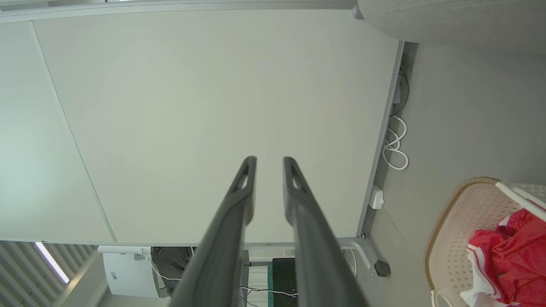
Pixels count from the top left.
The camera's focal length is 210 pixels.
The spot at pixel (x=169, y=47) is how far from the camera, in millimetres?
Estimated at 634 mm.
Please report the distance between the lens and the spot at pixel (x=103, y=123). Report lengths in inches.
About 28.7 in from the camera.
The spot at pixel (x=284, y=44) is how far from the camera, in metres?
That's 0.644 m.
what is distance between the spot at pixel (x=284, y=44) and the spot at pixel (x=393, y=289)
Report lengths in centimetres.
They're about 102.6 cm apart.
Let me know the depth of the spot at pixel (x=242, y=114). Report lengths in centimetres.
Roughly 73.5 cm.
